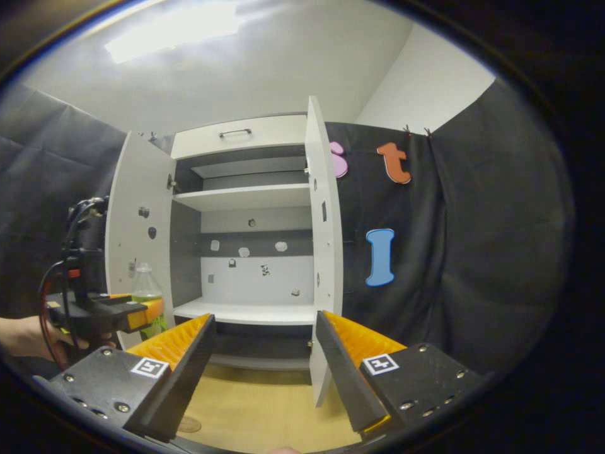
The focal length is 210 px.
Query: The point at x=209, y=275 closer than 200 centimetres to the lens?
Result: Yes
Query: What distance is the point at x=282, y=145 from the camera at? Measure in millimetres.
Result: Around 605 millimetres.
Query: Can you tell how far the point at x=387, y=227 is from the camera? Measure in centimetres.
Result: Its depth is about 95.0 centimetres.
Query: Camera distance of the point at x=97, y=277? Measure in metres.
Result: I'd estimate 0.496 metres.
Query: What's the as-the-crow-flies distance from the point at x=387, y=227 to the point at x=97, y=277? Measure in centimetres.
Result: Somewhere around 137.9 centimetres.
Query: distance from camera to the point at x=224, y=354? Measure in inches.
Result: Its depth is about 23.7 inches.
